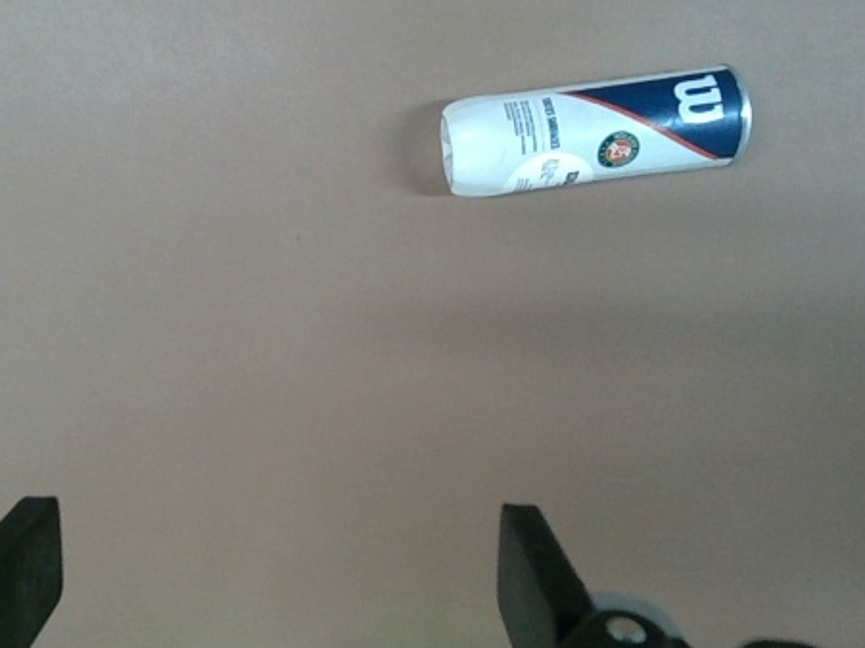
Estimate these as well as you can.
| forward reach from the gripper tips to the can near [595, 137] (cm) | 37.7 |
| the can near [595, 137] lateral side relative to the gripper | right |
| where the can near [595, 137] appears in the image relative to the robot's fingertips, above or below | above |
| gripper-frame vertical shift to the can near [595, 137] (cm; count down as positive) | -12.1 |
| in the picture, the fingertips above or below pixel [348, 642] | above |
